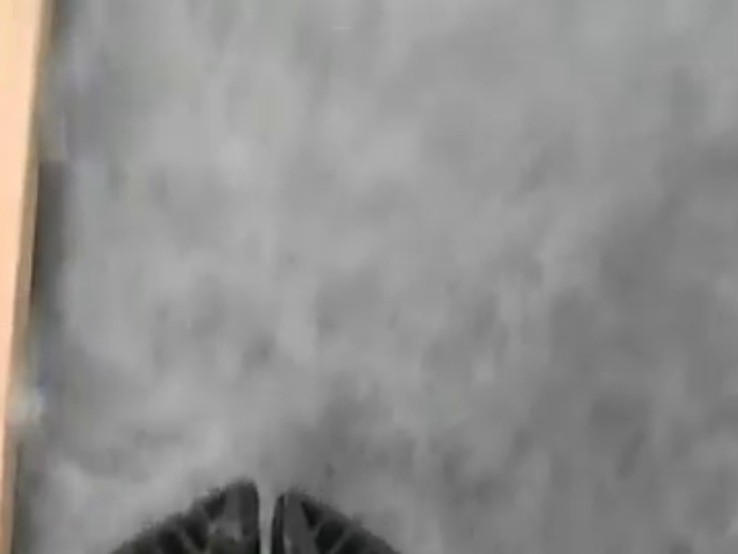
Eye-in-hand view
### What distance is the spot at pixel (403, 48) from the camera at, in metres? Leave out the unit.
0.168

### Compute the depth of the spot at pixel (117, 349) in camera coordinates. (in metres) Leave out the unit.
0.147

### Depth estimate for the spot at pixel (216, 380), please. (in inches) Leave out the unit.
5.8

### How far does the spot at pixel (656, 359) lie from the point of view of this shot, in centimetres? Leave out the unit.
16.0

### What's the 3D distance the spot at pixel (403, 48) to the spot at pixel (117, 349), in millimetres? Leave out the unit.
72

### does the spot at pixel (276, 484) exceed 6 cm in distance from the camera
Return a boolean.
True

